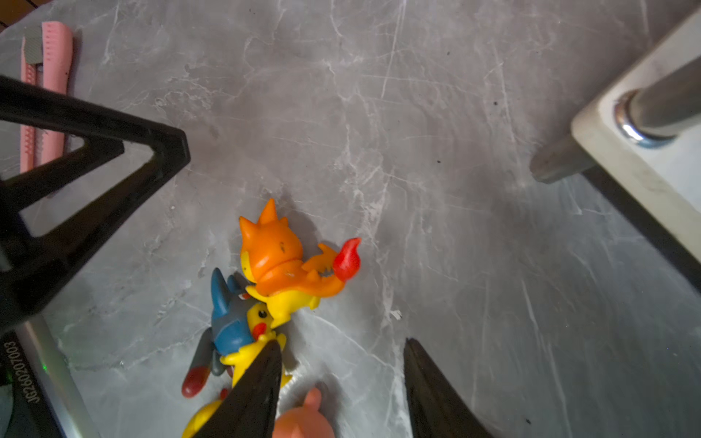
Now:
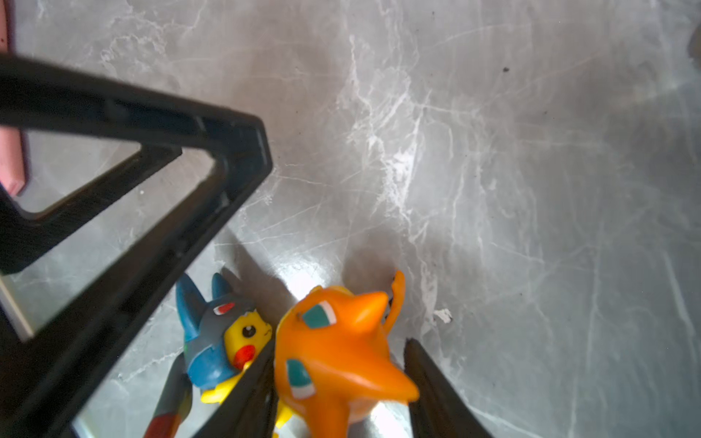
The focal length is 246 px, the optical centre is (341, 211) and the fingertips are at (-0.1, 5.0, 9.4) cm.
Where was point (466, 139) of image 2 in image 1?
[415, 199]
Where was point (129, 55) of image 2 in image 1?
[180, 105]
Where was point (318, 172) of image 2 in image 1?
[318, 208]
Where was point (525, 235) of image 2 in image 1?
[447, 263]
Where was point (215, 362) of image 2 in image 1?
[239, 332]
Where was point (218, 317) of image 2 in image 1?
[243, 300]
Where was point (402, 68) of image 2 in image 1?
[378, 150]
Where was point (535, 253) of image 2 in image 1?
[453, 275]
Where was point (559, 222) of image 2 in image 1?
[467, 256]
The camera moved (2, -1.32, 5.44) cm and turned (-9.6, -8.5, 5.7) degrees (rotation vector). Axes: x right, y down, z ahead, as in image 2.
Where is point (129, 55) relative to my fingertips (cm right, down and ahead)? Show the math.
Match in image 1: (180, 105)
Lens distortion: small
With the camera's turn undone = (180, 105) rotated by (9.6, 8.5, -5.7) degrees = (206, 79)
Parallax in x = 206 - 129 = 77 px
Pixels from centre = 206 - 341 = -135 px
Depth = (focal length * move right - pixels from centre * move ahead) / parallax = (246 * 2 - (-135) * 5.44) / 77 = (492 - (-734.4)) / 77 = 1226.4 / 77 = 15.9 cm
Right of the camera ~ -13.7 cm
Down from the camera ~ -9.4 cm
From the fingertips = (right, down, depth) - fingertips = (-13.7, -9.4, 15.9) - (-0.1, 5.0, 9.4) = (-13.6, -14.4, 6.5) cm
Would closing now pinch that exact spot? no
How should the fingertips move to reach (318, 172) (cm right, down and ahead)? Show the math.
Match in image 1: (318, 208)
Lens distortion: small
With the camera's turn undone = (318, 208) rotated by (9.6, 8.5, -5.7) degrees = (352, 167)
Parallax in x = 352 - 318 = 34 px
Pixels from centre = 352 - 341 = 11 px
Depth = (focal length * move right - pixels from centre * move ahead) / parallax = (246 * 2 - 11 * 5.44) / 34 = (492 - 59.84) / 34 = 432.16 / 34 = 12.7 cm
Right of the camera = (x - centre x) * depth / focal length = (318 - 341) * 12.7 / 246 = -1.2 cm
Down from the camera = (y - centre y) * depth / focal length = (172 - 211) * 12.7 / 246 = -2.0 cm
From the fingertips = (right, down, depth) - fingertips = (-1.2, -2.0, 12.7) - (-0.1, 5.0, 9.4) = (-1.1, -7.0, 3.3) cm
Would closing now pinch that exact spot? no
